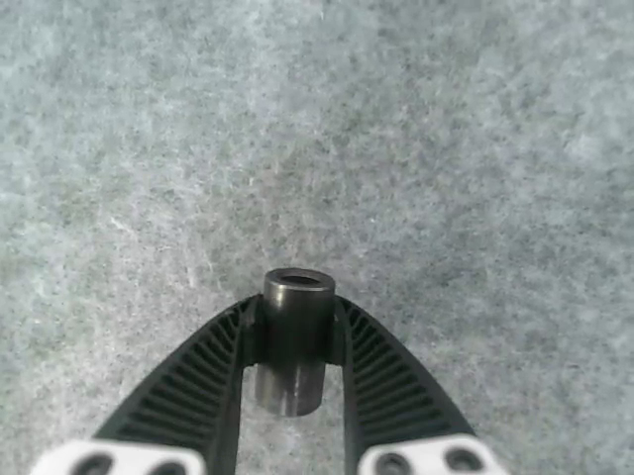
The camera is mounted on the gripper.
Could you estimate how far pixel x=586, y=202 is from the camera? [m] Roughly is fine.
0.13 metres
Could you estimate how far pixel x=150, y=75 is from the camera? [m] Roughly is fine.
0.15 metres
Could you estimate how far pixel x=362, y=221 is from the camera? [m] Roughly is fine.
0.14 metres
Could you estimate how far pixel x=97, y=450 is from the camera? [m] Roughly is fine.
0.07 metres
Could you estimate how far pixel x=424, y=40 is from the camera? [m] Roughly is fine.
0.14 metres
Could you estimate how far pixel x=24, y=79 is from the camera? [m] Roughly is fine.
0.16 metres
